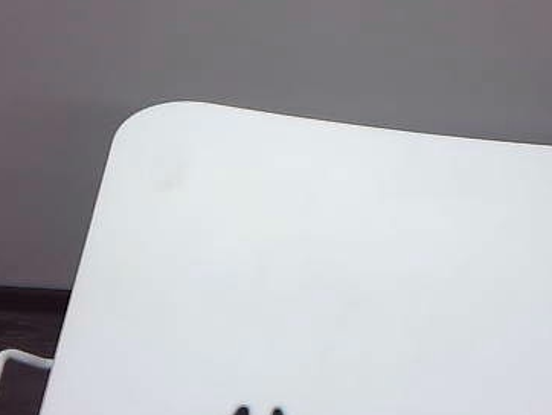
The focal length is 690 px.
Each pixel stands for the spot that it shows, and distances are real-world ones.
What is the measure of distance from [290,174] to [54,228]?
0.70 metres

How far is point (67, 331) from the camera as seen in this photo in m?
0.34

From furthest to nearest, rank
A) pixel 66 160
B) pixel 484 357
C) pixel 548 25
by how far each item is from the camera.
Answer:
pixel 66 160 > pixel 548 25 > pixel 484 357

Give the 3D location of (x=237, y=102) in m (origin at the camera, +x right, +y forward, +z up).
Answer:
(-0.050, 0.885, 0.134)

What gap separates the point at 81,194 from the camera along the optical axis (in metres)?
1.00

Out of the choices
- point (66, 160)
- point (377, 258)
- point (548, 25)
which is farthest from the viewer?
point (66, 160)

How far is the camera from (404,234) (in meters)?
0.41

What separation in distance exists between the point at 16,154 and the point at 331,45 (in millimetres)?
450

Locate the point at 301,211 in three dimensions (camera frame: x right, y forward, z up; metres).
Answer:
(0.015, 0.417, -0.002)

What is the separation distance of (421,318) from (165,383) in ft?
0.44

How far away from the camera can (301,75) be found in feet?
2.79

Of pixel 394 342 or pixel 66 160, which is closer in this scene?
pixel 394 342

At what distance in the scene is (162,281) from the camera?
369 mm

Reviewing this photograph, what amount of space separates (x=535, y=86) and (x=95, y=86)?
555mm

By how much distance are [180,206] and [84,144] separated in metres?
0.57

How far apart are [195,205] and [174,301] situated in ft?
0.24

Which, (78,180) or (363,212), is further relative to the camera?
(78,180)

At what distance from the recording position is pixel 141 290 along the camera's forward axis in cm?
36.4

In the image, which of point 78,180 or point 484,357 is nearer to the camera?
point 484,357

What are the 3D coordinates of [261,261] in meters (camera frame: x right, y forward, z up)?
(-0.008, 0.385, -0.030)

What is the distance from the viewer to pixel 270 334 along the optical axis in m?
0.35

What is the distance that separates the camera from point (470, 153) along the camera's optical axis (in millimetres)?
476

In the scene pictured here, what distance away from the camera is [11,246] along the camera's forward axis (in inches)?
42.60
